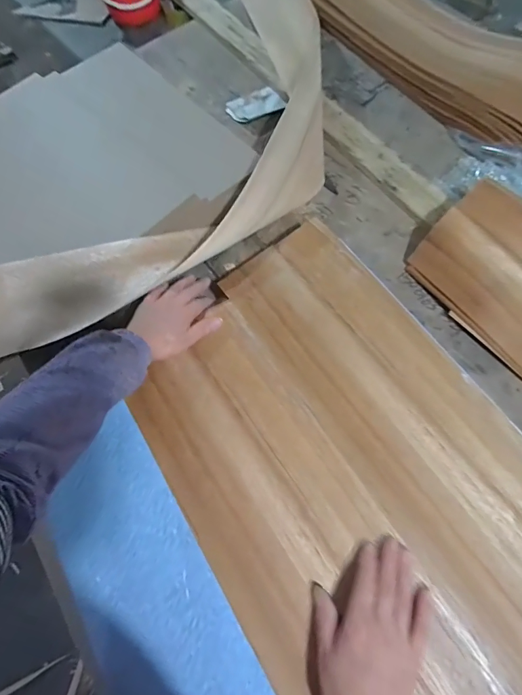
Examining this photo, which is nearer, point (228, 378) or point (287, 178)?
point (228, 378)

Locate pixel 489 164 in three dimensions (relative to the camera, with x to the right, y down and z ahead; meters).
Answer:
(0.426, -0.341, 0.710)

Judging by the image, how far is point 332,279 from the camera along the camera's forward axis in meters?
0.570

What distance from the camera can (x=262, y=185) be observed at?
0.616m

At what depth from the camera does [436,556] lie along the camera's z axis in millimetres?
421

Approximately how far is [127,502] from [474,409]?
446mm

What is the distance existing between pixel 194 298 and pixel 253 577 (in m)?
0.374

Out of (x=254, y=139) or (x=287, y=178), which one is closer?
(x=287, y=178)

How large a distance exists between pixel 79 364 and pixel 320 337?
305 mm

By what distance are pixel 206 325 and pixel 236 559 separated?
297mm

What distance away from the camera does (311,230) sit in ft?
2.002

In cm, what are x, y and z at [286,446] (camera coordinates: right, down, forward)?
(3.2, 12.5, 48.3)

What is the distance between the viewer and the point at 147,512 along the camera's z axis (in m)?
0.460

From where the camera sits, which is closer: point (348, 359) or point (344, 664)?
point (344, 664)

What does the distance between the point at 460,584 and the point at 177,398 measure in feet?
1.283

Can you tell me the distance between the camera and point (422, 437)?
1.559ft

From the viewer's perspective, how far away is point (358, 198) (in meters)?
0.729

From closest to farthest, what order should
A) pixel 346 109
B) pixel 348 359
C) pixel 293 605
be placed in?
pixel 293 605
pixel 348 359
pixel 346 109

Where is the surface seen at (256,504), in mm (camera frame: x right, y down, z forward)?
(-5, 190, 460)

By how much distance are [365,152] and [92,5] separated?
1.056m

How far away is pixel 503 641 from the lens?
392mm

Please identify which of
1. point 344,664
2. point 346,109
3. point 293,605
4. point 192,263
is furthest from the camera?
point 346,109

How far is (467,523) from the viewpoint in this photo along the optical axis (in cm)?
43.0
